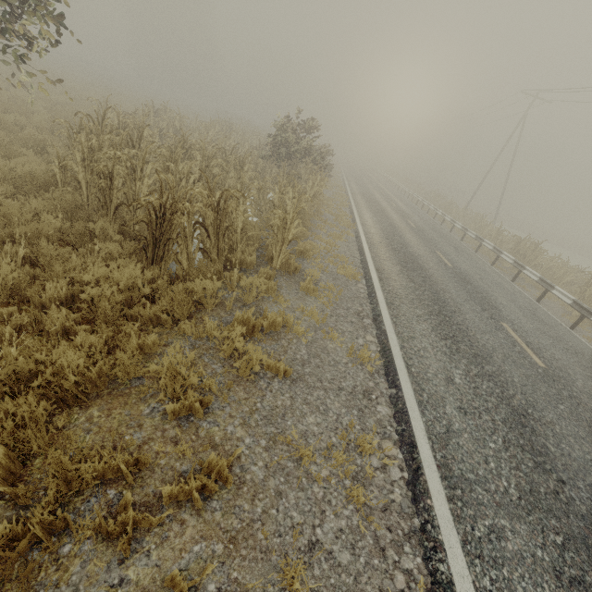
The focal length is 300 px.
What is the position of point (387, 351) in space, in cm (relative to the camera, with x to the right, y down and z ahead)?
(166, 100, 540)

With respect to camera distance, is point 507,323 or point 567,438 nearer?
point 567,438

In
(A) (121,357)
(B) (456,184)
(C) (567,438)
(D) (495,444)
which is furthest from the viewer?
(B) (456,184)

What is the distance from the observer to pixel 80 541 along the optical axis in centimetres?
216

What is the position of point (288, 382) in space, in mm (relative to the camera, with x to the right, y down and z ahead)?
(-110, 1205, 4125)

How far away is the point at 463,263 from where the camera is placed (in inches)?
509

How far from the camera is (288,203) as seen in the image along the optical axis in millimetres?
8430

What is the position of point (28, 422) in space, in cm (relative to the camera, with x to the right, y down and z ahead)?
(-218, 103, 241)

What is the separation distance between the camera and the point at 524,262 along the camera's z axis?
52.2 ft

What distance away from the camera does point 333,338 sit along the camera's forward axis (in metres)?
5.33

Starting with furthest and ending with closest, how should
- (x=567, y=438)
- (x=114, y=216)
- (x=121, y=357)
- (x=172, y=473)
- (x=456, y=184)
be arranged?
1. (x=456, y=184)
2. (x=114, y=216)
3. (x=567, y=438)
4. (x=121, y=357)
5. (x=172, y=473)

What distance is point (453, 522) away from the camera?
9.85 feet

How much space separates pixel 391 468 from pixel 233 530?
1910mm

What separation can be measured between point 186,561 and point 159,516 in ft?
1.35

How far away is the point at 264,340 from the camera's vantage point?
4629 millimetres

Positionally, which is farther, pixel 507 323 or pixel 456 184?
pixel 456 184

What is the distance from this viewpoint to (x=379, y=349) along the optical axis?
549cm

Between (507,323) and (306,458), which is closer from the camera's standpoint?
(306,458)

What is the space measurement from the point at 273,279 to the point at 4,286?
4162 mm

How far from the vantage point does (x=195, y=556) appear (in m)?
2.29

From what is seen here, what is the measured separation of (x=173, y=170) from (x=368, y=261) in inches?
235
